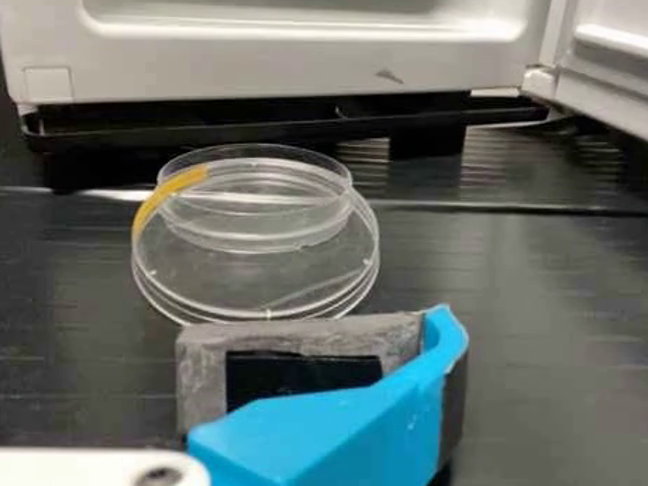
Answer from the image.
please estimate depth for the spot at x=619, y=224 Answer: roughly 315 millimeters
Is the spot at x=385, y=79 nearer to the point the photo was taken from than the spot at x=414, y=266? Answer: no
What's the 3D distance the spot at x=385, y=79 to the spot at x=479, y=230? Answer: roughly 136 millimeters
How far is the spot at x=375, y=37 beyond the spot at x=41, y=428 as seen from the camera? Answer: roughly 200 millimeters
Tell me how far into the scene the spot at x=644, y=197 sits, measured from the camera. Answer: roughly 344 millimeters
